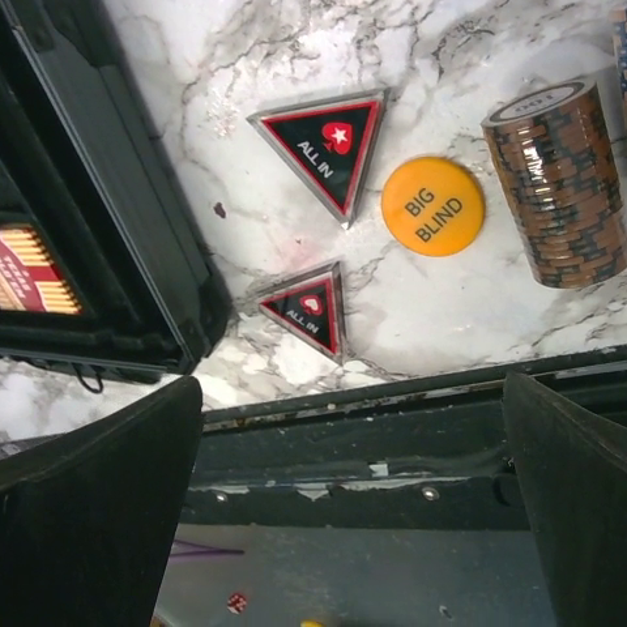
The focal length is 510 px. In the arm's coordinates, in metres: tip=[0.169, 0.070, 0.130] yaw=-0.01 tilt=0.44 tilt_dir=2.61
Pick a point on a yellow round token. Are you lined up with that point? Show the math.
Yellow round token: at (434, 201)
Where the gripper would land: (455, 214)
Gap right in the image ≈ -0.011 m
Gap up in the image ≈ 0.005 m
Image right, in the arm's axes = (cos(yaw), sin(yaw)) = (cos(-0.01), sin(-0.01)) = (1.000, -0.010)
Image up, in the arm's axes = (-sin(yaw), cos(yaw)) = (0.010, 1.000)
Move = gap right * image right + gap up * image up = -0.011 * (1.000, -0.010) + 0.005 * (0.010, 1.000) = (-0.011, 0.005) m
Target = tip + move = (0.169, 0.070) + (-0.011, 0.005) = (0.158, 0.075) m
Distance to move = sqrt((-0.011)^2 + 0.005^2) = 0.012 m
Lined up (within 0.02 m)? 0.012 < 0.02, so yes
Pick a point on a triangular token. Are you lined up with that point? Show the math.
Triangular token: at (323, 137)
Where the gripper would land: (455, 214)
Gap right in the image ≈ -0.062 m
Gap up in the image ≈ 0.029 m
Image right, in the arm's axes = (cos(yaw), sin(yaw)) = (cos(-0.01), sin(-0.01)) = (1.000, -0.010)
Image up, in the arm's axes = (-sin(yaw), cos(yaw)) = (0.010, 1.000)
Move = gap right * image right + gap up * image up = -0.062 * (1.000, -0.010) + 0.029 * (0.010, 1.000) = (-0.062, 0.030) m
Target = tip + move = (0.169, 0.070) + (-0.062, 0.030) = (0.107, 0.100) m
Distance to move = sqrt((-0.062)^2 + 0.030^2) = 0.069 m
Lined up (within 0.02 m)? 0.069 >= 0.02, so no
